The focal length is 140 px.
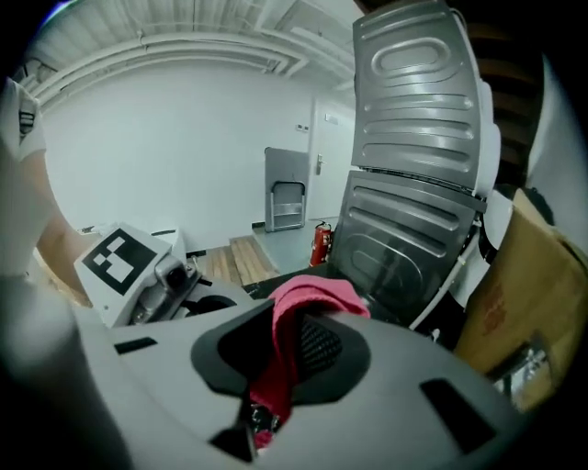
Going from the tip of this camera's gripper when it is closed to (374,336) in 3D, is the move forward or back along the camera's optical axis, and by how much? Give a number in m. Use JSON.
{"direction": "back", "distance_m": 0.058}

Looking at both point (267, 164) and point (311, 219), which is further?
point (311, 219)

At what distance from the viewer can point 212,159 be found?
1458mm

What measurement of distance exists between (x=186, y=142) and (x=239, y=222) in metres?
1.247

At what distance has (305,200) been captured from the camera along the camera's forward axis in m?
2.007

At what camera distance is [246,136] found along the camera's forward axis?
4.948ft

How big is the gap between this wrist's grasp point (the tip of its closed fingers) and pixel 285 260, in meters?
1.349

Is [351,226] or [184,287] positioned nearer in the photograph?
[184,287]

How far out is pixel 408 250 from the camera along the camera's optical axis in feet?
1.284

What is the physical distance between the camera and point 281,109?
1512 millimetres

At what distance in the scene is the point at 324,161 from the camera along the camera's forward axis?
2119mm

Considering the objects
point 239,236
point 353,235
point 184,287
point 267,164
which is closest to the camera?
point 184,287

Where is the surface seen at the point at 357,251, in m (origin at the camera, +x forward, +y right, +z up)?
(0.593, 0.327, -0.081)

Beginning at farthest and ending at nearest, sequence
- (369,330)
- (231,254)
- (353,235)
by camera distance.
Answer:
1. (231,254)
2. (353,235)
3. (369,330)

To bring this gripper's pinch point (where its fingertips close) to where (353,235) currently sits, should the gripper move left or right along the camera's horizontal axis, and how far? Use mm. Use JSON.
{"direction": "right", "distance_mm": 315}

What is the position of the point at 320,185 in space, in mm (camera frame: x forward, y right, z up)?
(2275, 576, 837)

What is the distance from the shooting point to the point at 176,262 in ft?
0.342

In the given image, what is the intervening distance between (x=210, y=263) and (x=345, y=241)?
1570 mm

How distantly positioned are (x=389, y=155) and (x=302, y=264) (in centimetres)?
118.6

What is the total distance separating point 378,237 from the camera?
49.1 centimetres

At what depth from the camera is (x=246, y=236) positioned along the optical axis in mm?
2018

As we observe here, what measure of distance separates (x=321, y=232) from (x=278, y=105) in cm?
182.7

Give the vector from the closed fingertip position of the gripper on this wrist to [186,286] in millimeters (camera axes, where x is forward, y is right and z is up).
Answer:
(4, -89, 3)

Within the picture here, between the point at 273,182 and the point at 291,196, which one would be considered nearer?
the point at 273,182

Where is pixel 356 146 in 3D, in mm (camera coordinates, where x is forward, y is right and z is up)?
(490, 296, 371)

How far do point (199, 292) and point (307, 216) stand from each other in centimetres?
235.1

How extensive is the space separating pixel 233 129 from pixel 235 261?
1.600 metres
